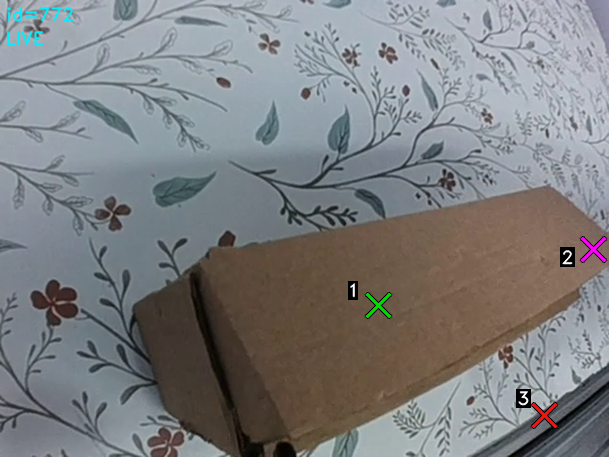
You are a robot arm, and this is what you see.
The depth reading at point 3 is 31.1 centimeters.
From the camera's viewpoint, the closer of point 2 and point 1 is point 1.
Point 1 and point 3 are 30.2 centimeters apart.
